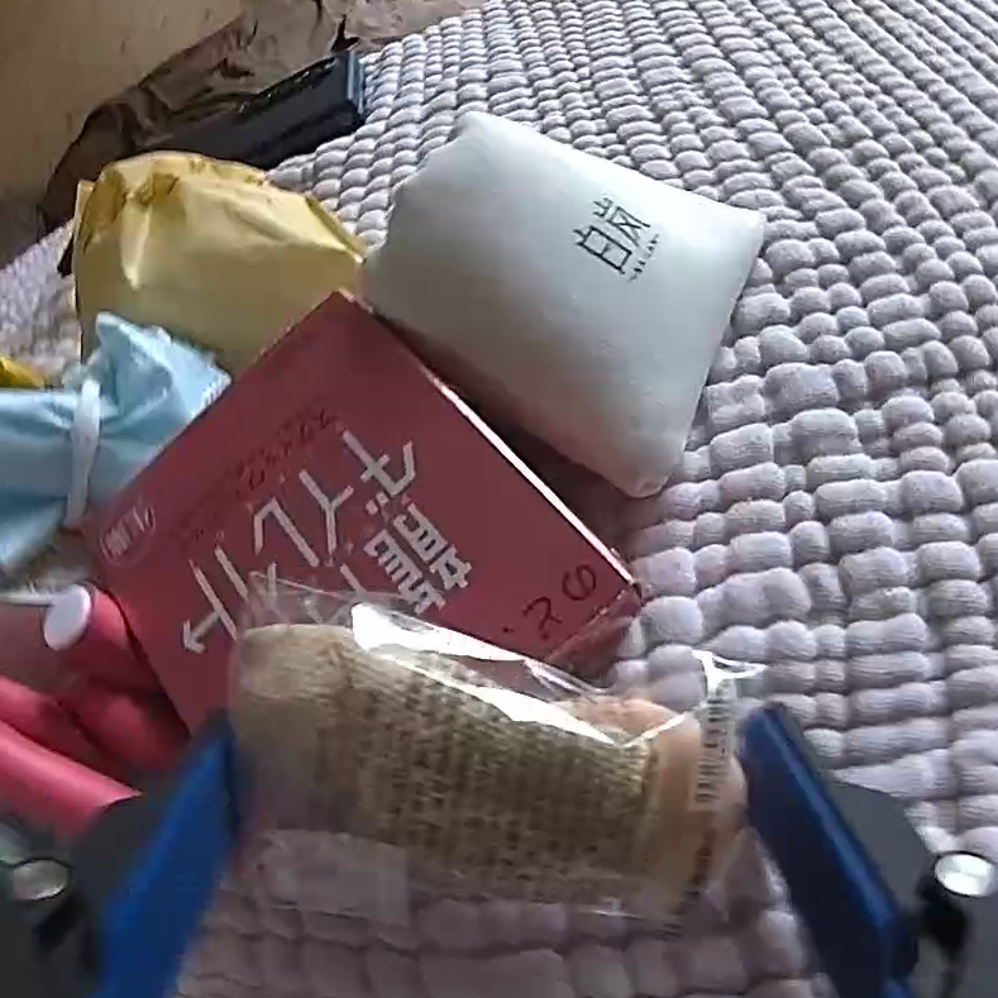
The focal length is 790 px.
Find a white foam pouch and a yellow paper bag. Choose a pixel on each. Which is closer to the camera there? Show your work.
White foam pouch: at (572, 290), depth ≈ 14.6 cm
Yellow paper bag: at (199, 249), depth ≈ 17.5 cm
Compare the depths: 14.6 < 17.5
Closer: white foam pouch
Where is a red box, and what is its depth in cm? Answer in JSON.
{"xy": [339, 467], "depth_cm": 14.3}
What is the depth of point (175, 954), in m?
0.076
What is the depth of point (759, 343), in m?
0.164
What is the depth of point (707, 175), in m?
0.199
